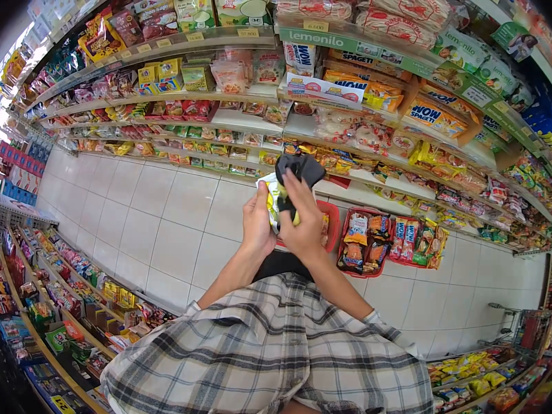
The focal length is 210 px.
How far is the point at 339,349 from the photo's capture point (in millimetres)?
212

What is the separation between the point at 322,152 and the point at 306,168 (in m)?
0.562

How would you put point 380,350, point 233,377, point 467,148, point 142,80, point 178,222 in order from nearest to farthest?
point 233,377 → point 380,350 → point 467,148 → point 142,80 → point 178,222

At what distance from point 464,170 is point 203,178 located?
1469mm

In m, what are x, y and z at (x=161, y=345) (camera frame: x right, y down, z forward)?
(-0.125, 0.149, 0.169)

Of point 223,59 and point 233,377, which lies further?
point 223,59

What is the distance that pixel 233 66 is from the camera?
0.509 m

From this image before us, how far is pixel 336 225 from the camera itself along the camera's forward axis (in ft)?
3.713

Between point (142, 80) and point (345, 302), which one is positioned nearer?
point (345, 302)

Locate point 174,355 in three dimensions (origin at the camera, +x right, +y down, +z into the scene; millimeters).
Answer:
(-117, 167, 177)

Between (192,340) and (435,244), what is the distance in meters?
1.167

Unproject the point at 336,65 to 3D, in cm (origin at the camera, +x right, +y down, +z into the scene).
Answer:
(17.2, -40.8, 49.3)

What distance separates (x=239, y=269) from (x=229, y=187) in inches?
44.45

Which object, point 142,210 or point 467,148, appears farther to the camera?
point 142,210

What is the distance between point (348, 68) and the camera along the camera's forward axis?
0.491 metres

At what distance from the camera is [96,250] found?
124.0 cm

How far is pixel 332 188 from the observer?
4.101 feet

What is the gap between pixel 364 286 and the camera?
1.187 meters

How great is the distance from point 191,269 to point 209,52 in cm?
120.0

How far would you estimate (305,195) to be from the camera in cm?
35.7

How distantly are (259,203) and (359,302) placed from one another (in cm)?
26.1

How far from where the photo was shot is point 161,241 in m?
1.292

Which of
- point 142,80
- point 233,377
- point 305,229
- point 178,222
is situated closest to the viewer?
point 233,377
